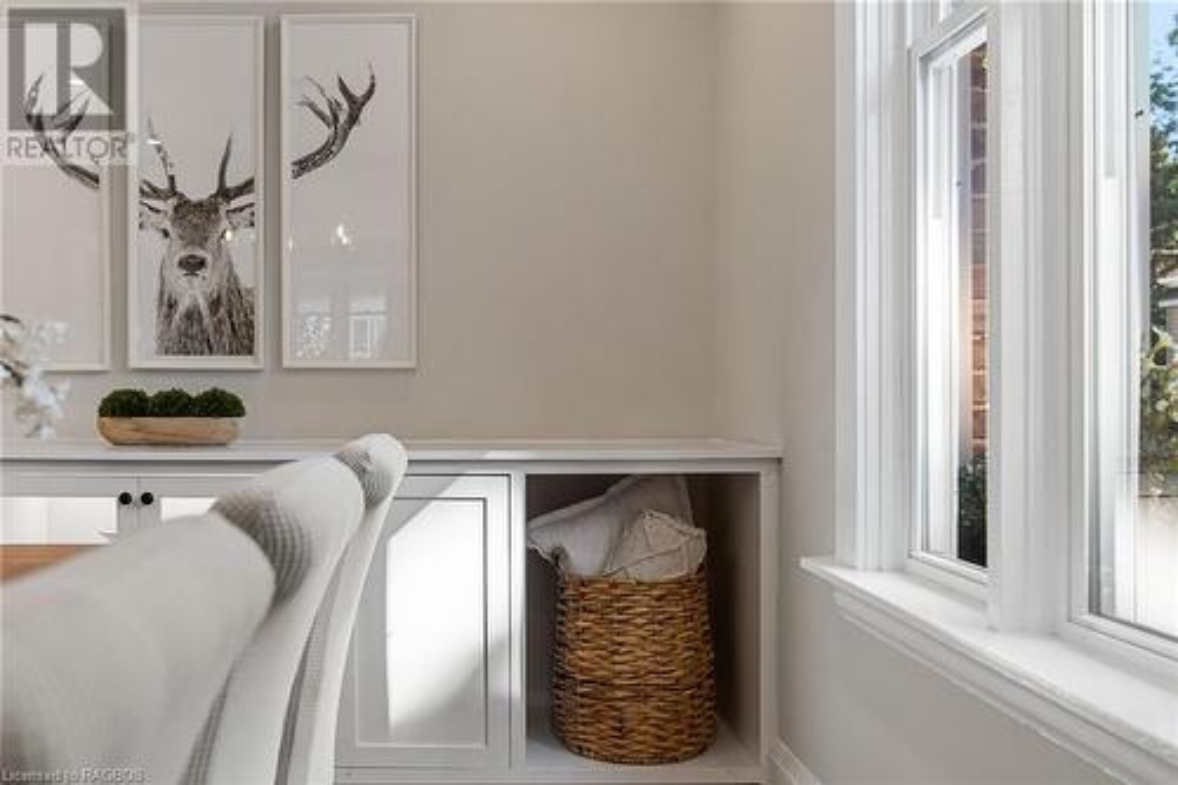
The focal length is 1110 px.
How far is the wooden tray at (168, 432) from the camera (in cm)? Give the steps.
Edge pixels: (98, 431), (239, 431)
True span: about 34.8 cm
Apparent span = 239 - 98 = 141 px
Distance = focal length * true span / apparent span = 1110 * 34.8 / 141 = 274.0 cm
